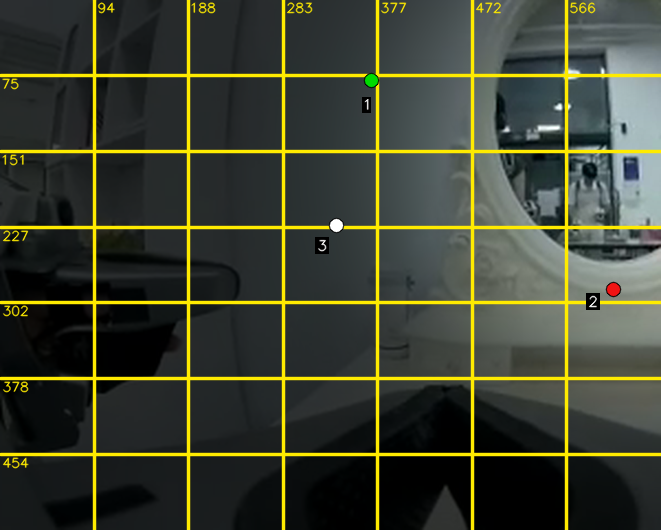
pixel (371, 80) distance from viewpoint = 691 millimetres
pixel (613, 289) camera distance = 428 millimetres
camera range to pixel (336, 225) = 792 millimetres
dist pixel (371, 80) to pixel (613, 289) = 676 millimetres
